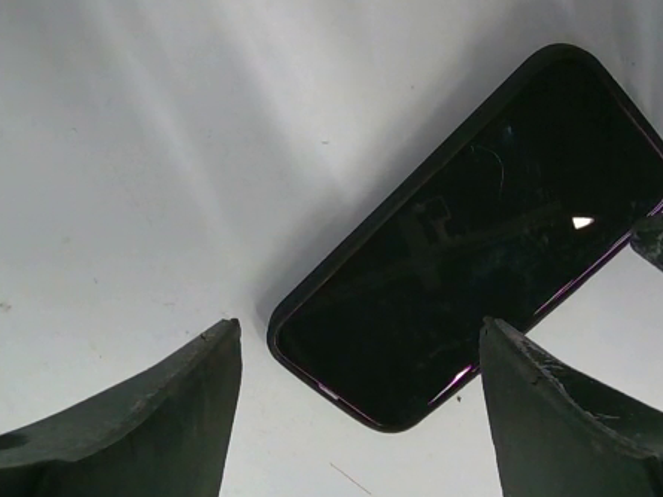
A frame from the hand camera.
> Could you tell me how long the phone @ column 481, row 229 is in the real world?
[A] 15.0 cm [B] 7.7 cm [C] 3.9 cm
A
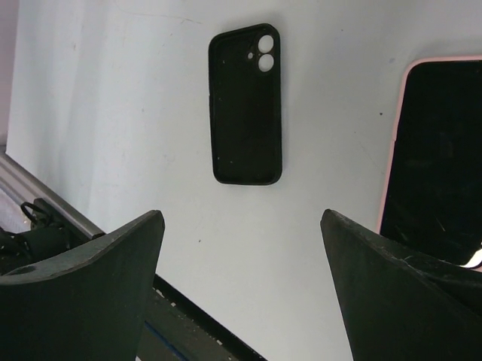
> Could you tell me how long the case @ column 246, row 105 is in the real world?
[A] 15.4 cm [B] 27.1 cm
A
